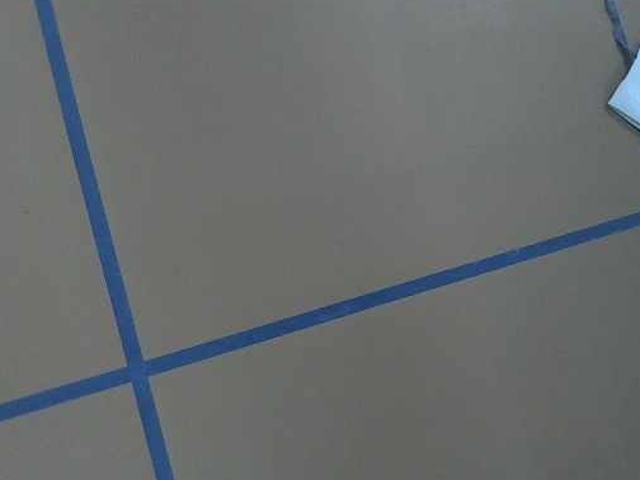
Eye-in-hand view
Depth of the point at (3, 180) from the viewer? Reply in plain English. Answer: The z-distance from the camera to the point at (3, 180) is 371 millimeters.
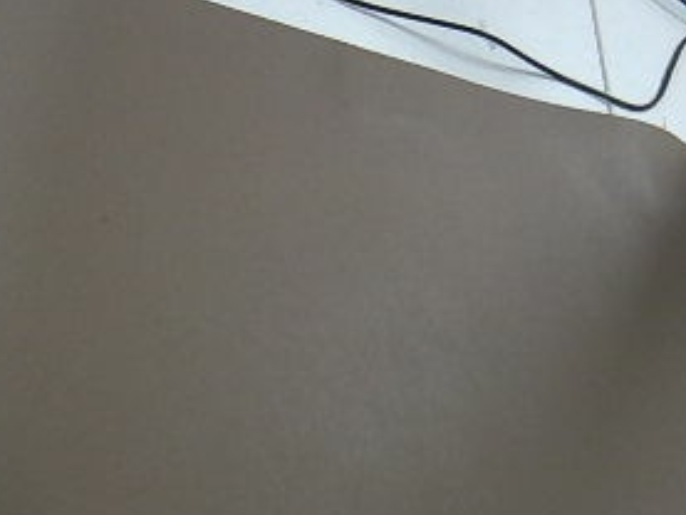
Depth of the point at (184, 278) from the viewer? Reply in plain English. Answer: The z-distance from the camera to the point at (184, 278) is 362 millimeters.
